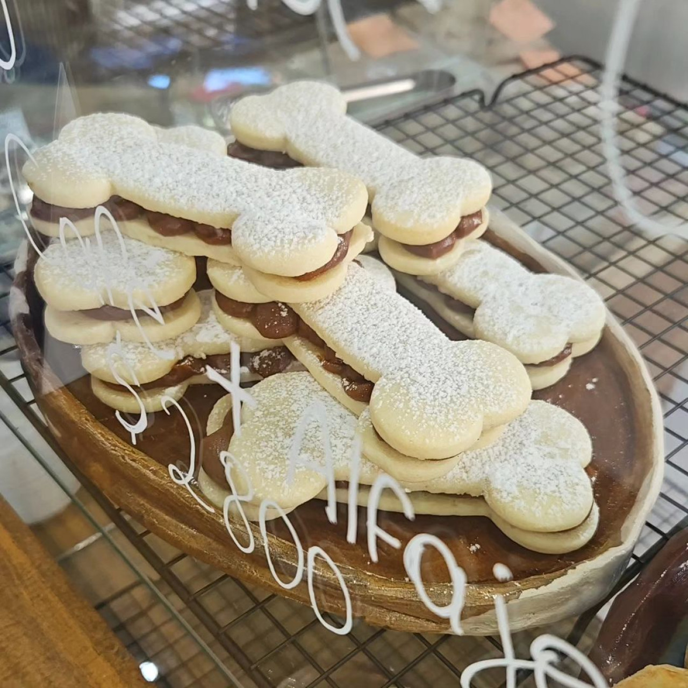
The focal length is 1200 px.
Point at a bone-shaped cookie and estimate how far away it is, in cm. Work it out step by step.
Location: (450, 494)
Opposite edges: (208, 430), (590, 491)
Apparent span = √((590 - 208)² + (491 - 430)²) = 387 px
Real span ≈ 10.9 cm
Distance = focal length × real span / apparent span = 1200 × 10.9 / 387 = 33.8 cm
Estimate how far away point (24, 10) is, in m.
0.434
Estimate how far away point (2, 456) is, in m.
0.440
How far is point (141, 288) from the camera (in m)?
0.380
